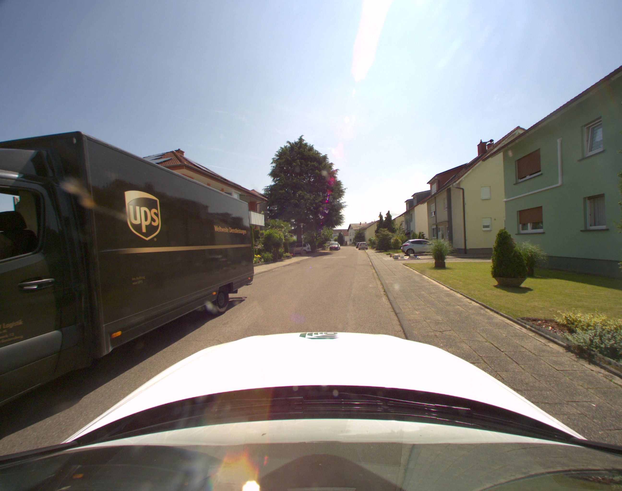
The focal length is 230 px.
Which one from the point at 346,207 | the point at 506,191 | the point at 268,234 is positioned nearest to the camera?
the point at 506,191

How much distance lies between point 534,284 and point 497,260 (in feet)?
4.28

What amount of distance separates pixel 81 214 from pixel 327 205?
3016cm

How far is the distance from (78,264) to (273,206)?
3407cm

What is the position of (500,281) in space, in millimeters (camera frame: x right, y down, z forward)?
(5451, 1090, 6861)

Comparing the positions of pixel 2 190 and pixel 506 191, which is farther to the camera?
pixel 506 191

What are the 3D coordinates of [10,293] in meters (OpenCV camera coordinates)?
(-2.56, 0.41, 1.95)

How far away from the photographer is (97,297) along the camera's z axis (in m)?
2.58

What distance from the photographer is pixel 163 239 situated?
3522mm

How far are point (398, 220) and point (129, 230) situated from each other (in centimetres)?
5528

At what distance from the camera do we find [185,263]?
4050 mm

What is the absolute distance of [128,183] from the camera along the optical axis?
9.83ft

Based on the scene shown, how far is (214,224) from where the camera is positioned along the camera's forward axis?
506 centimetres

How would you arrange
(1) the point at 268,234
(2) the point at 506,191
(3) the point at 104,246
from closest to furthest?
(3) the point at 104,246, (2) the point at 506,191, (1) the point at 268,234

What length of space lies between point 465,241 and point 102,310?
23.6m

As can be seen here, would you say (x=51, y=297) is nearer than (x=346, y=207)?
Yes

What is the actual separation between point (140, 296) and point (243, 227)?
3.63m

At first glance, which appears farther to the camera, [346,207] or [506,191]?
[346,207]

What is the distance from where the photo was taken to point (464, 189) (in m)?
20.2

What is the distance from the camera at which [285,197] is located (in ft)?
111

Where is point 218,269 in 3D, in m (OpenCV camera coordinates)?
(-2.07, 0.53, 4.96)

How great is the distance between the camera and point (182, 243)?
12.9 ft

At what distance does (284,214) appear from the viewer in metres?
34.7
